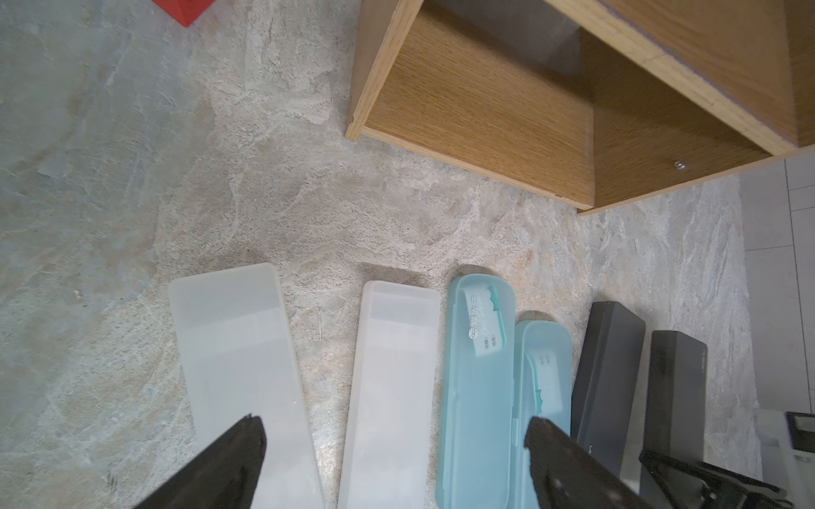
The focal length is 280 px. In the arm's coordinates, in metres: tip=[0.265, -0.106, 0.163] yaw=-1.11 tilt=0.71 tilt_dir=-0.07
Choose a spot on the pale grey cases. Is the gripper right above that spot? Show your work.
Pale grey cases: at (237, 352)
Spot straight below the gripper: (322, 354)
Offset right in the picture ≈ -0.060 m
Offset up in the picture ≈ 0.009 m
Picture right, in the arm's axes = (cos(yaw), sin(yaw)) = (cos(-1.11), sin(-1.11)) = (0.445, -0.896)
Picture up, in the arm's axes = (-sin(yaw), cos(yaw)) = (0.896, 0.445)
Move = offset right * picture right + offset up * picture up = -0.060 * (0.445, -0.896) + 0.009 * (0.896, 0.445) = (-0.019, 0.058) m
Goal = tip + move = (0.265, -0.106) + (-0.019, 0.058) = (0.246, -0.048) m
Length of the move = sqrt((-0.019)^2 + 0.058^2) = 0.061 m
Lined up (within 0.02 m)? 0.061 >= 0.02, so no
